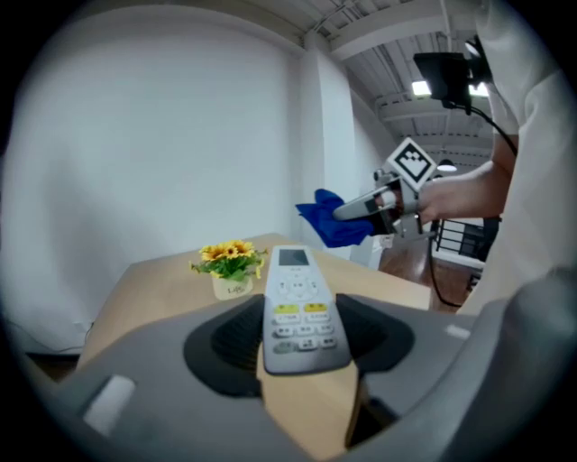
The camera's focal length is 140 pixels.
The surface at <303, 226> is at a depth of 1151 mm.
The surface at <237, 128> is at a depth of 727 mm.
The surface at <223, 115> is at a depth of 651 mm.
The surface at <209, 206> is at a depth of 732 mm.
